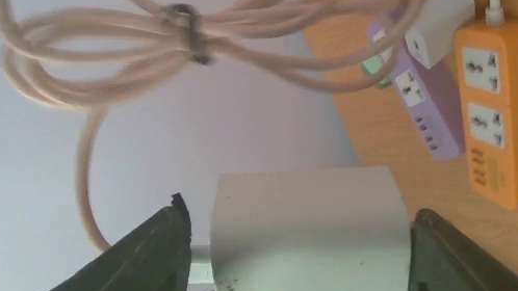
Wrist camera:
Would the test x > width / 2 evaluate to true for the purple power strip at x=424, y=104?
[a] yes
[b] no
[a] yes
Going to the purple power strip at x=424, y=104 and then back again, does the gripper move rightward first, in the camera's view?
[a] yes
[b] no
[a] yes
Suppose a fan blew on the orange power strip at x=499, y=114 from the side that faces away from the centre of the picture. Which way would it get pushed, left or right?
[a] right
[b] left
[b] left
